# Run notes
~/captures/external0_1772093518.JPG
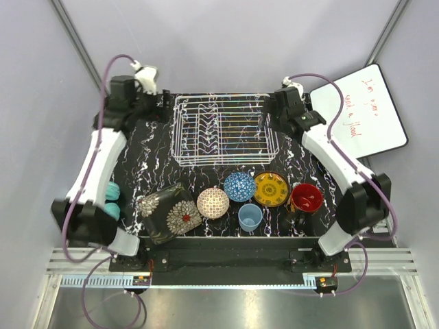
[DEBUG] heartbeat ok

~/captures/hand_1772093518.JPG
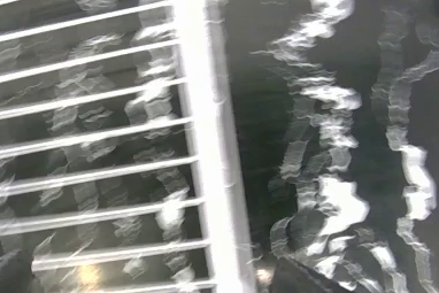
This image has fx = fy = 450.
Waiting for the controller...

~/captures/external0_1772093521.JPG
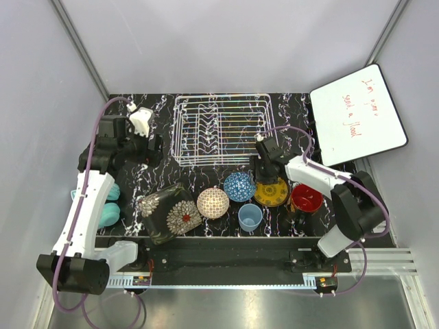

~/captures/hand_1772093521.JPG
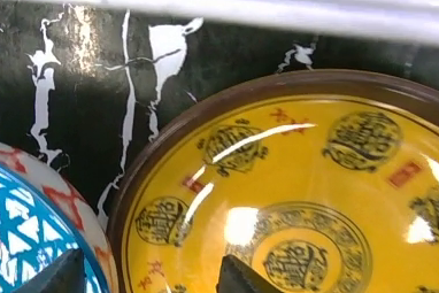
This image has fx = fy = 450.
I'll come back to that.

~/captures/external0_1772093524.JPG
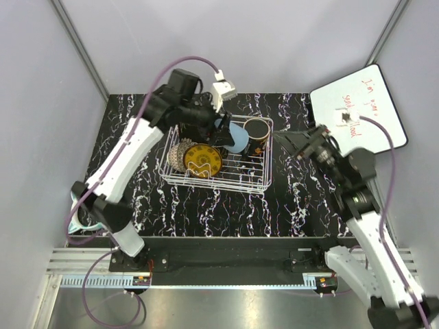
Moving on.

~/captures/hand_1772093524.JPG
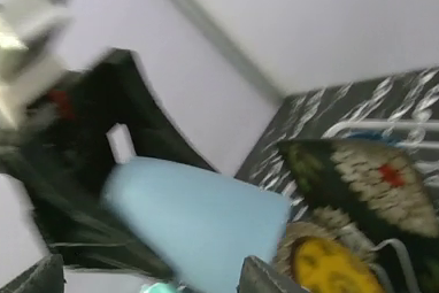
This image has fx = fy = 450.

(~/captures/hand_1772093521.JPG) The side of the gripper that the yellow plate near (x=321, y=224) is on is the right.
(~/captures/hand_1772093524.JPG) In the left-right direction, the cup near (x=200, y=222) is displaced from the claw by 2.9 cm to the right.
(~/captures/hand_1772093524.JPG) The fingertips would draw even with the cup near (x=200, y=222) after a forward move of 7.4 cm.
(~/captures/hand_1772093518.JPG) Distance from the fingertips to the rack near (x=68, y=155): 24.2 cm.
